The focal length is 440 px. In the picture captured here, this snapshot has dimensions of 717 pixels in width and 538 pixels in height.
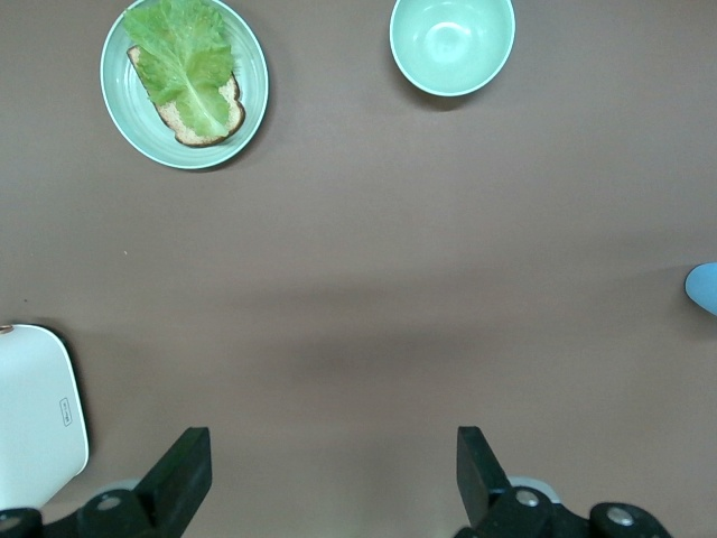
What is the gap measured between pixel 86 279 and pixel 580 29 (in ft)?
2.294

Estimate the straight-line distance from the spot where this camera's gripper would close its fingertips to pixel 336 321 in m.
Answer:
0.421

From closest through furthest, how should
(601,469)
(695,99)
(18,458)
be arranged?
(18,458)
(695,99)
(601,469)

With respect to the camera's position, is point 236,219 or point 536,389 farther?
point 536,389

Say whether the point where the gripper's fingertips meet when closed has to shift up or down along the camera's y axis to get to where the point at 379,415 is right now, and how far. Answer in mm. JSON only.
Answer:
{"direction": "down", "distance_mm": 137}

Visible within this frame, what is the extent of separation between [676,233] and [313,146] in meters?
0.478

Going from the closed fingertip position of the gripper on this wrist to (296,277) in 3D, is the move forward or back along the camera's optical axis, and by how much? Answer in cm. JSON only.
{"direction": "forward", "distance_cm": 41.0}

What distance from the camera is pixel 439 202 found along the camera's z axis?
55.1 centimetres

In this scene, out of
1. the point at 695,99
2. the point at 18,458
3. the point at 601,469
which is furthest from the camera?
the point at 601,469

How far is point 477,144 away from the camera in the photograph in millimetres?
537

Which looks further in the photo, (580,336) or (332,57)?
(580,336)

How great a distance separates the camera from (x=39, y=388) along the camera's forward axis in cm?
53.0

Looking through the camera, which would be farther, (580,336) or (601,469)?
(601,469)

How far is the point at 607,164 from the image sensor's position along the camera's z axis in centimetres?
53.8

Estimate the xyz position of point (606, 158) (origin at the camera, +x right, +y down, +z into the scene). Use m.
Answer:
(0.305, -0.144, 0.537)

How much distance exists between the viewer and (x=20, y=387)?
1.634 feet

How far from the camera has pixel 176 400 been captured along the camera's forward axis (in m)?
0.613

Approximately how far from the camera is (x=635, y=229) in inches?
21.80

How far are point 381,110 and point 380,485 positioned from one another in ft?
1.712

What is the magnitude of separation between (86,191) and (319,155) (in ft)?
1.004

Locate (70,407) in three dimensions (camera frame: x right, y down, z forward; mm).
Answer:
(-396, 181, 583)

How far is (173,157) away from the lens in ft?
1.751

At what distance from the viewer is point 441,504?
0.639 metres

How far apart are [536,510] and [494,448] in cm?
57.5

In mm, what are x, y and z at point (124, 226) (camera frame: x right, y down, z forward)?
(-311, -61, 565)

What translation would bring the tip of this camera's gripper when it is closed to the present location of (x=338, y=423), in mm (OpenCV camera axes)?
(-23, 149, 451)

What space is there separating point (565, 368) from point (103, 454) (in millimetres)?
674
